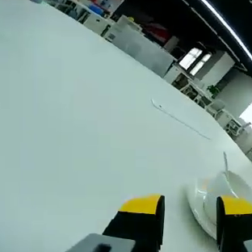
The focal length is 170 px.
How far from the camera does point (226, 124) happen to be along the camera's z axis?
3907 mm

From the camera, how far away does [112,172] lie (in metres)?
0.21

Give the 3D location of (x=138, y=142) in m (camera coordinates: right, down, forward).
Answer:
(0.022, 0.029, 0.300)

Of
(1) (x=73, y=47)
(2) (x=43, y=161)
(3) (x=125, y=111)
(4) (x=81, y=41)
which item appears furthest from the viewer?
(4) (x=81, y=41)

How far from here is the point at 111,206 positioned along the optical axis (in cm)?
16.6

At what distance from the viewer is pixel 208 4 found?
9.335 feet

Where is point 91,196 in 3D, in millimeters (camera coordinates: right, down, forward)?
(-39, 70, 163)

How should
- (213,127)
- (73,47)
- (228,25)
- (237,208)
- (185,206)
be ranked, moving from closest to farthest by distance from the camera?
(237,208) < (185,206) < (73,47) < (213,127) < (228,25)

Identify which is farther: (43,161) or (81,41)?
(81,41)

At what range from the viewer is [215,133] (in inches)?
30.61

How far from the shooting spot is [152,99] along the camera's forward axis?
21.62 inches

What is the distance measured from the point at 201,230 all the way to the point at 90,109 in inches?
10.07

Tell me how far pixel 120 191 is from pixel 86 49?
19.99 inches

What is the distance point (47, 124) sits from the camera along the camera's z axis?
203 millimetres

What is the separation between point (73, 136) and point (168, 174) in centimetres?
16.1

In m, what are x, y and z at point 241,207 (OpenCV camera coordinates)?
(0.065, 0.052, 0.077)

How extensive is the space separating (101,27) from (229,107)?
5.15 metres

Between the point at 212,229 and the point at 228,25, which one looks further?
the point at 228,25

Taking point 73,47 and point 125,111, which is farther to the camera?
point 73,47

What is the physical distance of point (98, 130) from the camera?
259 mm

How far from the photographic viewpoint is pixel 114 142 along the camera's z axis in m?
0.26

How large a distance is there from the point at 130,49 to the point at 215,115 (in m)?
3.44

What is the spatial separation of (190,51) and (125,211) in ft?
20.09
